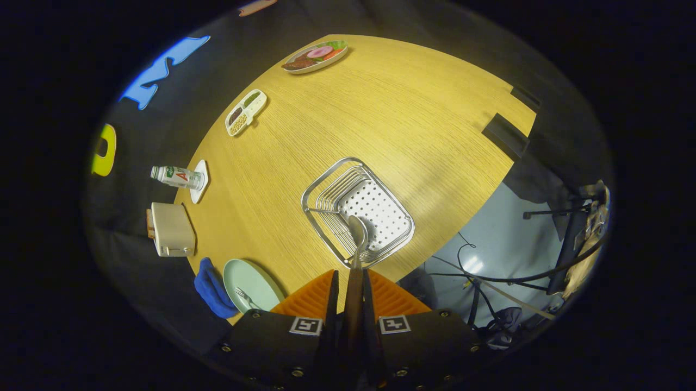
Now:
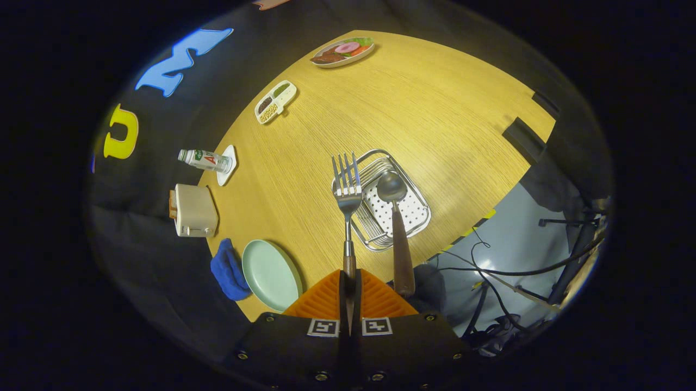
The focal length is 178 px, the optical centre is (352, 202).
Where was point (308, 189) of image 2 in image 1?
[280, 203]
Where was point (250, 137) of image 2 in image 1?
[221, 151]
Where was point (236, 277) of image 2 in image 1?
[220, 296]
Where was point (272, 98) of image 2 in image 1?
[242, 108]
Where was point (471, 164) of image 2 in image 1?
[452, 166]
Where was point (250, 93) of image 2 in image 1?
[221, 104]
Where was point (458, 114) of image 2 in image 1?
[434, 115]
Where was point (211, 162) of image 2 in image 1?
[183, 179]
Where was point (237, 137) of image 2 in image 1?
[208, 151]
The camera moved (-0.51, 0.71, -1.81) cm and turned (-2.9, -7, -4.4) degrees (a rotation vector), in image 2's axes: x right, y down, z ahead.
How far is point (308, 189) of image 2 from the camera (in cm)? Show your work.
Same point in image 1: (280, 203)
Lens distortion: small
Without the rotation = (280, 203) rotated by (2.9, 7, 4.4) degrees = (305, 190)
Disparity in x = 305 - 308 = -3 px, too small to triangulate
Estimated depth: about 34.3 cm
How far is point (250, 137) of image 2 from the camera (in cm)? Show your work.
Same point in image 1: (221, 151)
Lens distortion: too large to triangulate
Estimated depth: about 48.5 cm
